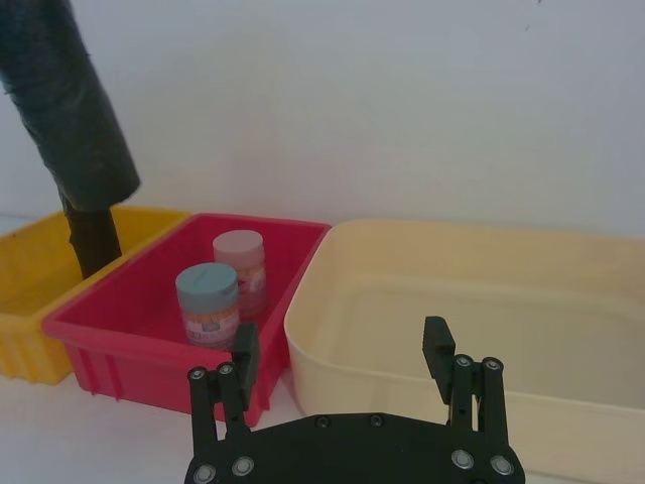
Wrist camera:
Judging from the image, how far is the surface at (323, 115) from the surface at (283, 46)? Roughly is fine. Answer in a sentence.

It's about 84 mm.

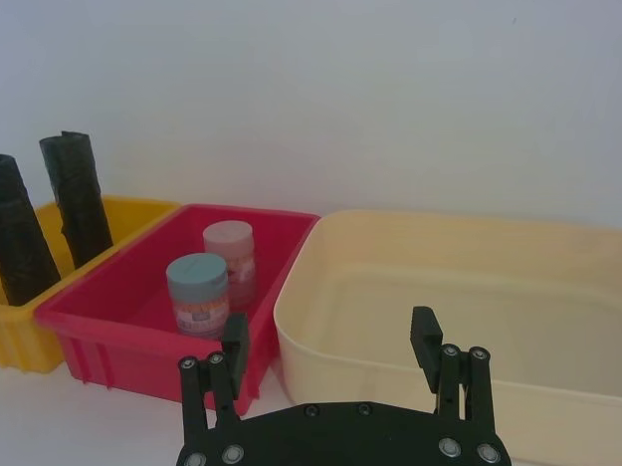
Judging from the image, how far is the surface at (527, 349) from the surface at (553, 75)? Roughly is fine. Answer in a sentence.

It's about 265 mm.

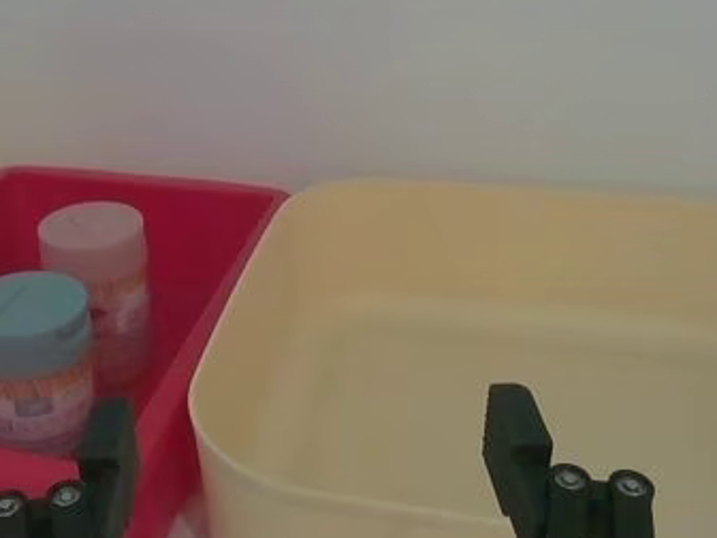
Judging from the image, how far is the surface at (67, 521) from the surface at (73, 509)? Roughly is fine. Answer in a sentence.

It's about 2 mm.

